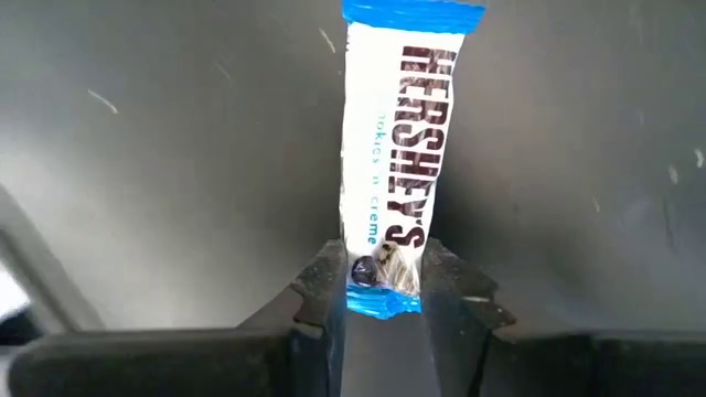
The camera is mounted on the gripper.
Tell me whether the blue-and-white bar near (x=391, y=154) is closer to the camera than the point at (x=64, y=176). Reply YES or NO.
YES

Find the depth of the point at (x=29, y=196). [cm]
13.5 cm

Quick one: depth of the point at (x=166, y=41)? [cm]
12.0 cm

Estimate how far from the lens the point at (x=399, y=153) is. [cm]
8.8 cm

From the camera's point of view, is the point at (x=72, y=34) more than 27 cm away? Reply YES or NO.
NO

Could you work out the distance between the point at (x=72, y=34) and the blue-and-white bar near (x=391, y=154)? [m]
0.122 m

